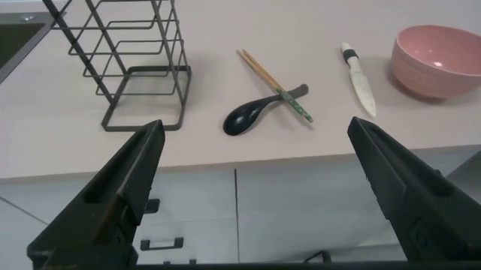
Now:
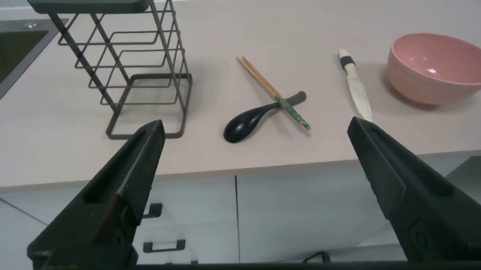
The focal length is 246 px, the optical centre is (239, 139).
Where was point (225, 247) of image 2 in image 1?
[224, 245]
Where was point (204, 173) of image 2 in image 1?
[203, 166]
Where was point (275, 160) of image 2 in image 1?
[276, 153]
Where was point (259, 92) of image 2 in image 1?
[260, 84]
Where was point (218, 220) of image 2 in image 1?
[217, 217]
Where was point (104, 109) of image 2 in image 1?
[100, 99]
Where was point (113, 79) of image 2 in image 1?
[110, 69]
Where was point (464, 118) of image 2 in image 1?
[471, 112]
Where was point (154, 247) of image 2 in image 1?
[151, 245]
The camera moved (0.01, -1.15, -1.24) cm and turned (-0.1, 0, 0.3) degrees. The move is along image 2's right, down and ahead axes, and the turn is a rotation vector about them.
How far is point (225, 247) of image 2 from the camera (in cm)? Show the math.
Same point in image 1: (224, 245)
Lens distortion: small
Without the rotation = (224, 245) rotated by (0.1, 0, -0.3) degrees = (225, 245)
Disparity in y = 245 - 247 = -2 px, too small to triangulate
Depth ≈ 71.9 cm
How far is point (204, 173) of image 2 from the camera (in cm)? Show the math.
Same point in image 1: (203, 166)
Lens distortion: small
Without the rotation = (203, 166) rotated by (0.1, 0, -0.3) degrees = (203, 166)
Disparity in y = 166 - 173 = -7 px, too small to triangulate
Depth ≈ 33.8 cm
